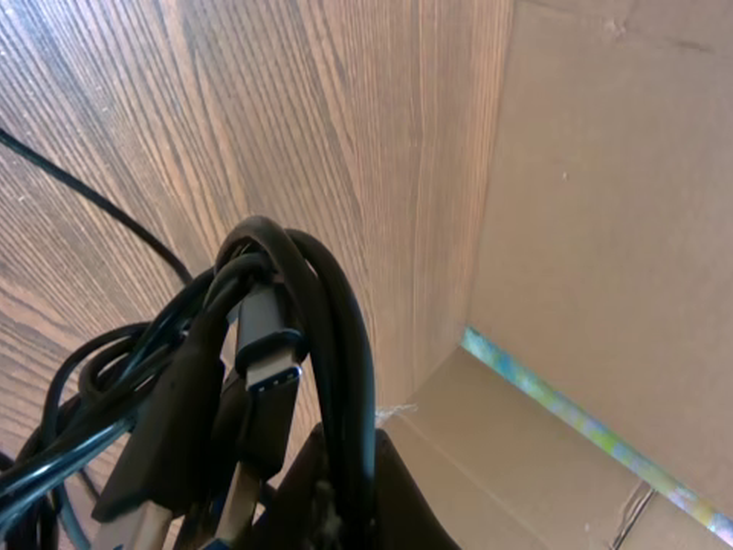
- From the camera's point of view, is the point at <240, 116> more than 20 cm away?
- yes
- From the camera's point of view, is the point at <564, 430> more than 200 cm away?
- no
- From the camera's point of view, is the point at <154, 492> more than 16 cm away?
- no
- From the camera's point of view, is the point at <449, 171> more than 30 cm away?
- yes
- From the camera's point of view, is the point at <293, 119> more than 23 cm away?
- yes
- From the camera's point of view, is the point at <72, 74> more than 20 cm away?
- yes
